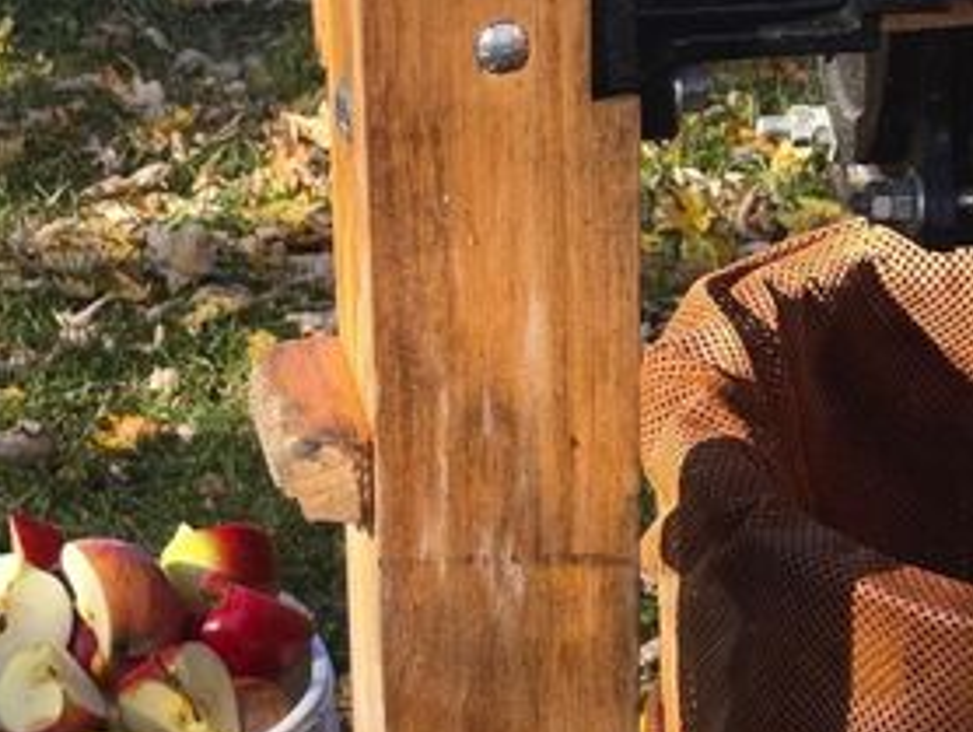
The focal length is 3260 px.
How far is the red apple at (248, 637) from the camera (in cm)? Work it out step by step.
Edge pixels: (198, 632), (311, 632)
True size ≈ 11.4 cm
Apparent size = 311 - 198 = 113 px
Depth = focal length × true size / apparent size = 3260 × 11.4 / 113 = 328.9 cm
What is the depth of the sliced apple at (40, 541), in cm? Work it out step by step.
Edge pixels: (8, 524), (65, 541)
True size ≈ 6.1 cm
Apparent size = √((65 - 8)² + (541 - 524)²) = 59 px
Depth = focal length × true size / apparent size = 3260 × 6.1 / 59 = 337.1 cm
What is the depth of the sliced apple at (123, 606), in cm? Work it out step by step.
Edge pixels: (69, 541), (111, 675)
True size ≈ 14.3 cm
Apparent size = √((111 - 69)² + (675 - 541)²) = 140 px
Depth = focal length × true size / apparent size = 3260 × 14.3 / 140 = 333.0 cm
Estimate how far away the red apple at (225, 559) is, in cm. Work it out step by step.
Edge pixels: (159, 563), (275, 563)
True size ≈ 12.4 cm
Apparent size = 275 - 159 = 116 px
Depth = focal length × true size / apparent size = 3260 × 12.4 / 116 = 348.5 cm
